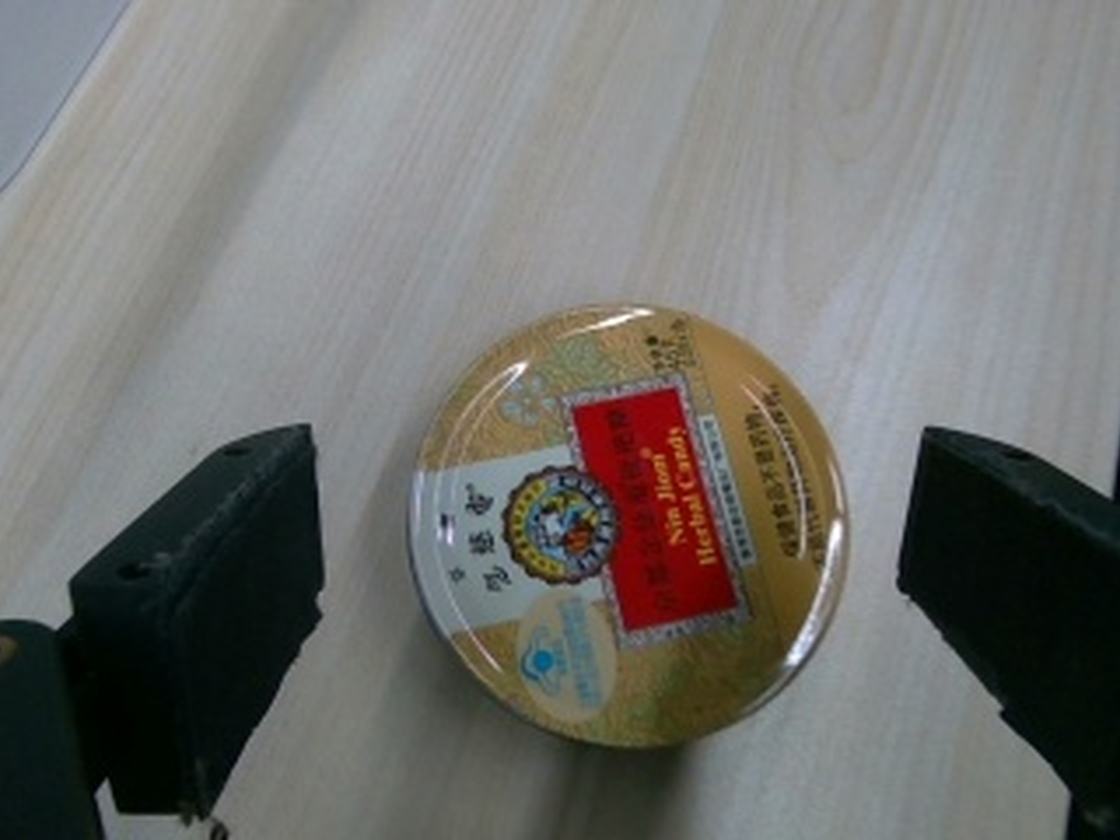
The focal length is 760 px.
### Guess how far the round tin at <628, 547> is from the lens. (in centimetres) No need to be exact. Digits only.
12

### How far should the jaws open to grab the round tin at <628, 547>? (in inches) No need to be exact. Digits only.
3

